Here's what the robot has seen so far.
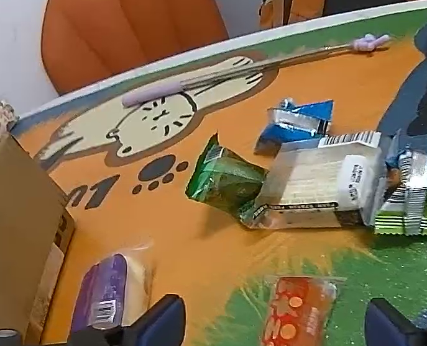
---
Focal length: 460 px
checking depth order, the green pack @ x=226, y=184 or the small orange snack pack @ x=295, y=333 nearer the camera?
The small orange snack pack.

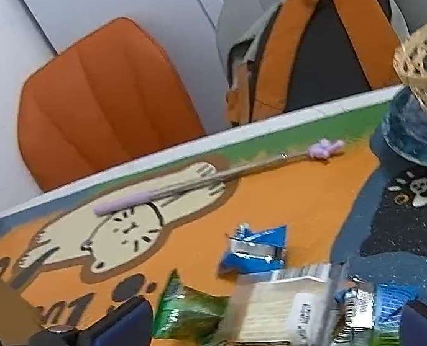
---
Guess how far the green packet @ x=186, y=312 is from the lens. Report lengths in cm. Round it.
Around 28 cm.

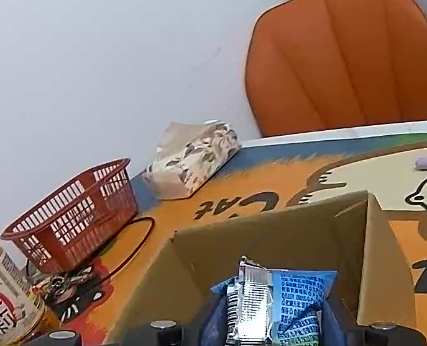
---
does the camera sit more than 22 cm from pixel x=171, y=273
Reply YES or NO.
YES.

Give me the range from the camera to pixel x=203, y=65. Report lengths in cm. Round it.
Around 106 cm.

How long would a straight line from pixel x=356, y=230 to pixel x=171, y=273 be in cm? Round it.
Around 13 cm.

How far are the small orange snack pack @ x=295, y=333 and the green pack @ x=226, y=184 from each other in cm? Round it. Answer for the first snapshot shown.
Around 11 cm.

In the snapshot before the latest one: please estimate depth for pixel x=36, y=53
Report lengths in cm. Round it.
Around 127 cm.

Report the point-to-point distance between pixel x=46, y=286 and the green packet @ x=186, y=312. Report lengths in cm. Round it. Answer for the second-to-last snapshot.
Around 27 cm.

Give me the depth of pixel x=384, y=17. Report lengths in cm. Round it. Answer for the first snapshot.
Around 42 cm.

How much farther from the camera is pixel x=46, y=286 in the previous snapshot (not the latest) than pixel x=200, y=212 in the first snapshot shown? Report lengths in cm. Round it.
17 cm.

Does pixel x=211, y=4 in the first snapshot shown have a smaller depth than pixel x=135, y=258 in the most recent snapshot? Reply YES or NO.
NO.

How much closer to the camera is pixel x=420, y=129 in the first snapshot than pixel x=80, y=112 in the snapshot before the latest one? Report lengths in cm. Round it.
92 cm.

